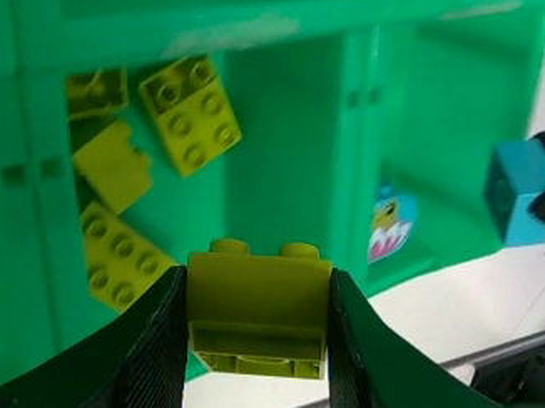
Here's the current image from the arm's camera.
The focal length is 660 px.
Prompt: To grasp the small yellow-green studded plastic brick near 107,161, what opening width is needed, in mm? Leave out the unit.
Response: 21

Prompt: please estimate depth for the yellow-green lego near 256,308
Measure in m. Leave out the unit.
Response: 0.142

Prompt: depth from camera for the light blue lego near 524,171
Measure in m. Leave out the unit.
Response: 0.258

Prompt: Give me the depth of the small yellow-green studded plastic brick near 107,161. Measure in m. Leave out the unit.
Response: 0.233

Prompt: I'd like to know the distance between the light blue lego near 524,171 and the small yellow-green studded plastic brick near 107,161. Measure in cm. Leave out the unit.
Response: 16.0

